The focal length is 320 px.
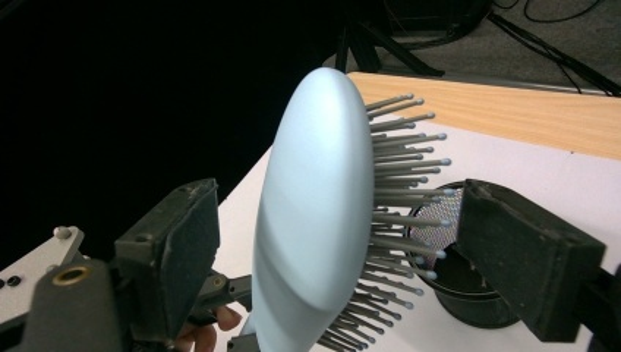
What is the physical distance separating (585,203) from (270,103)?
1.25m

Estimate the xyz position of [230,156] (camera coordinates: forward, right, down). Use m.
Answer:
(1.324, -0.328, -0.080)

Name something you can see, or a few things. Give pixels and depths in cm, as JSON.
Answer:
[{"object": "cup", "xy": [462, 292], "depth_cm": 20.6}]

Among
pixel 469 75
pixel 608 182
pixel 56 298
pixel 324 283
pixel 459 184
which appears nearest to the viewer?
pixel 56 298

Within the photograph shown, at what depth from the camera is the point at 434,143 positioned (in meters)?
0.41

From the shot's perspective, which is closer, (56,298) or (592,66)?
(56,298)

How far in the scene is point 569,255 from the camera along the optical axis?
0.199 feet

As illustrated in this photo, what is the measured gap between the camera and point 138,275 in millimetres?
65

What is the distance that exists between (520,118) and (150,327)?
449 mm

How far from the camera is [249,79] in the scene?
51.32 inches

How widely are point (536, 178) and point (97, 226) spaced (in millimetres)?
1173

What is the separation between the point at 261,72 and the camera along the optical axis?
52.53 inches

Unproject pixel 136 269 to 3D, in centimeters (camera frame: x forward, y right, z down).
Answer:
(6.5, -3.5, 1.9)

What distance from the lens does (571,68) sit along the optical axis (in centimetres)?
111.0

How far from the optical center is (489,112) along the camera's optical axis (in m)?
0.42

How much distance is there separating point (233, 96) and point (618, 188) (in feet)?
3.89

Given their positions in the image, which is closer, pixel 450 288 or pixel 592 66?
pixel 450 288

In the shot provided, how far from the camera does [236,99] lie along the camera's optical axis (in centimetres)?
128.0
